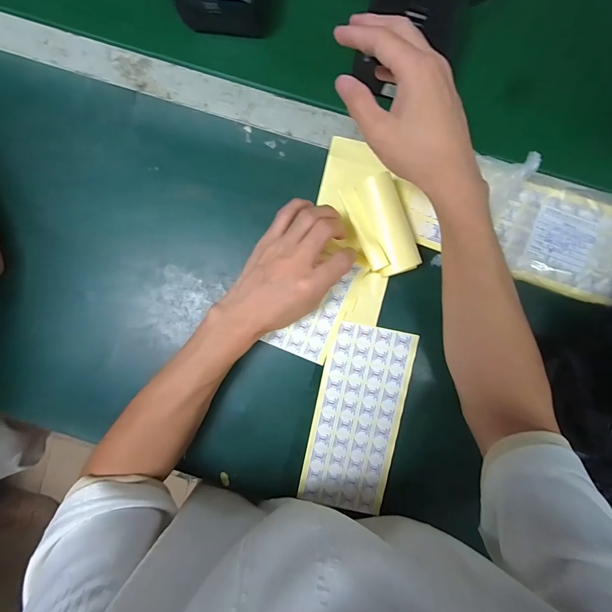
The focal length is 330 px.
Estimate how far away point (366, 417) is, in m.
0.364
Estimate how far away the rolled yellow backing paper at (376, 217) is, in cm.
33.4
